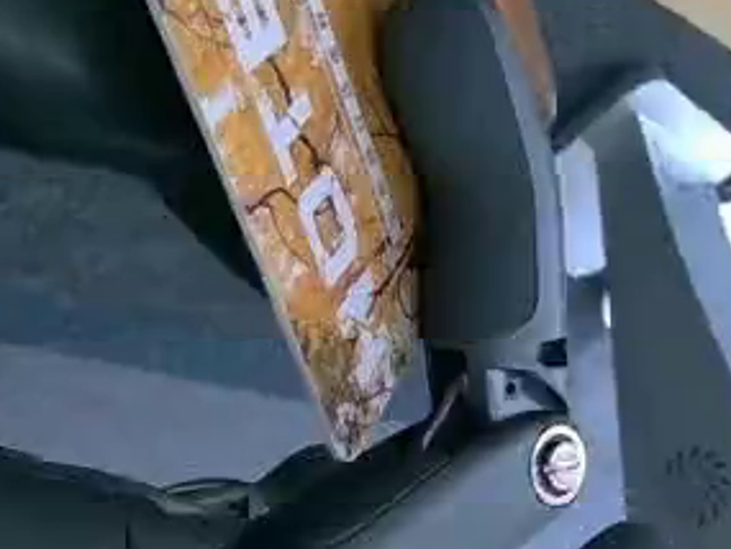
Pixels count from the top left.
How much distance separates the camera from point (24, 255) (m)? 1.37 metres
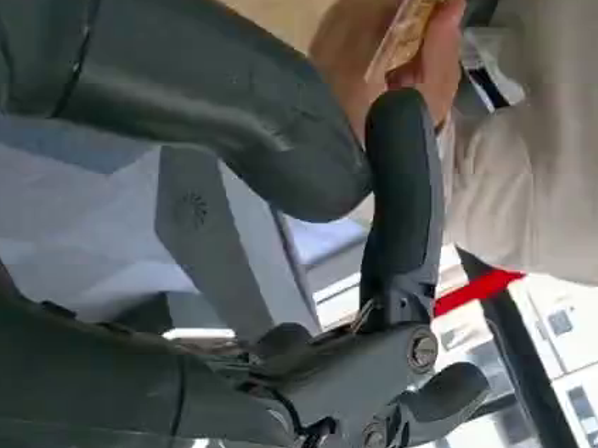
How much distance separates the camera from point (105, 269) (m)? 2.70 metres
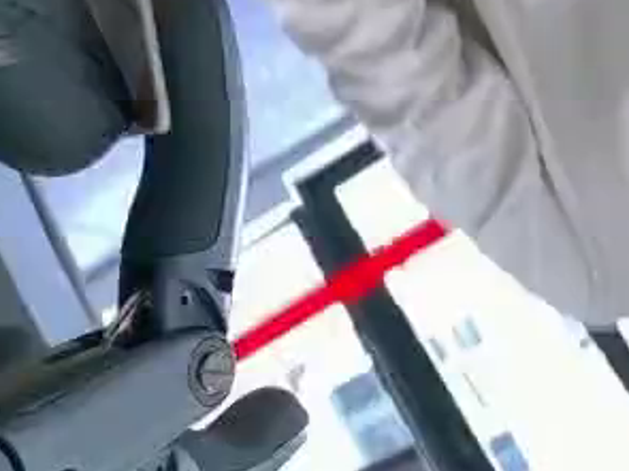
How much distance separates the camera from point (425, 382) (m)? 3.47 metres
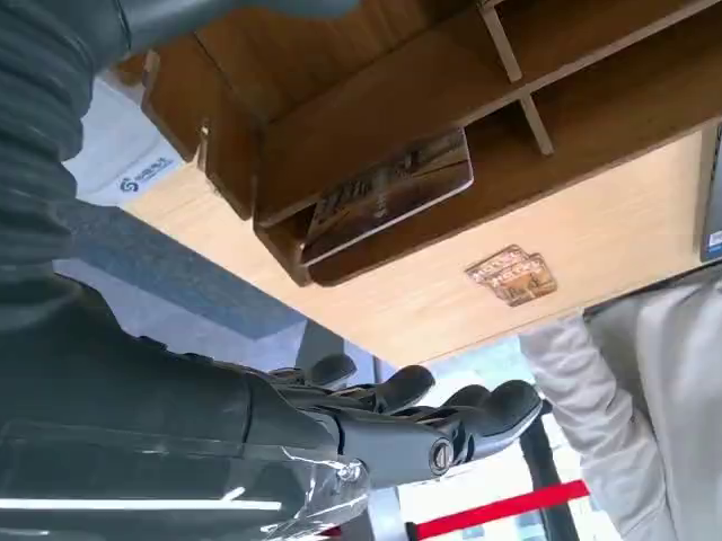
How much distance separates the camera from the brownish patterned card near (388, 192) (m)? 0.15 metres
